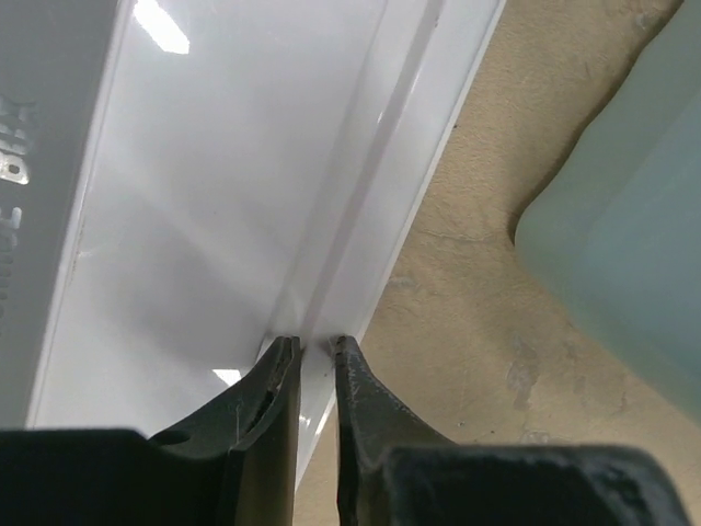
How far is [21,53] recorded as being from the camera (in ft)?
0.386

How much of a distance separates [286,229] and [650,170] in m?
0.102

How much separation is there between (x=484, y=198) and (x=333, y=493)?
13.4 centimetres

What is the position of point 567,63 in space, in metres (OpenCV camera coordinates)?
(0.070, -0.065, 0.153)

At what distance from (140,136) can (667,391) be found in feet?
0.479

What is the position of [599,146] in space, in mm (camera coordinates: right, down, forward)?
(76, -35, 144)

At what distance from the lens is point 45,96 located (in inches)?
4.81

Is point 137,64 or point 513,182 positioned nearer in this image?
point 137,64

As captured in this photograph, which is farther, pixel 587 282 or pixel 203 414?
pixel 587 282

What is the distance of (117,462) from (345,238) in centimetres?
12.5

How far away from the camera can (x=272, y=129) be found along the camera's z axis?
138 millimetres

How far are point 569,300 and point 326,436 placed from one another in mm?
105

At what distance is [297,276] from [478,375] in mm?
88

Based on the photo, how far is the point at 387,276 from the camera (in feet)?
0.538

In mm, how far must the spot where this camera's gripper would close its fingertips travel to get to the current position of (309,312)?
17

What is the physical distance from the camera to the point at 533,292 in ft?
0.600

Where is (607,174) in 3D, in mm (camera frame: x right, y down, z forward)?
(71, -24, 132)

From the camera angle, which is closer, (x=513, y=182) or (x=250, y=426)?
(x=250, y=426)

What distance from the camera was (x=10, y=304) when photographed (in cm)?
13.8

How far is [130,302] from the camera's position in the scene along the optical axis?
0.147m

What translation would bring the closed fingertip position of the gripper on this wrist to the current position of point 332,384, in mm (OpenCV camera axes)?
(3, 18, 25)

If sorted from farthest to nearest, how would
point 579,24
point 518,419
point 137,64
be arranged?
1. point 518,419
2. point 579,24
3. point 137,64

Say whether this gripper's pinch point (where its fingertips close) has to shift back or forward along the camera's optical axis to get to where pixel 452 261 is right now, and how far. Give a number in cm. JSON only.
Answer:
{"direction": "forward", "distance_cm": 2.2}

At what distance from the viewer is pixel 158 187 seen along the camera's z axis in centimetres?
13.7

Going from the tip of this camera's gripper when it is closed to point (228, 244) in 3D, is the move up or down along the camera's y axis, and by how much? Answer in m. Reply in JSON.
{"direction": "up", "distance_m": 0.032}

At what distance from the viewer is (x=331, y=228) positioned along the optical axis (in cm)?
15.3

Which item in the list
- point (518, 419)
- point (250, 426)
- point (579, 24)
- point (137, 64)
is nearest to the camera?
point (250, 426)
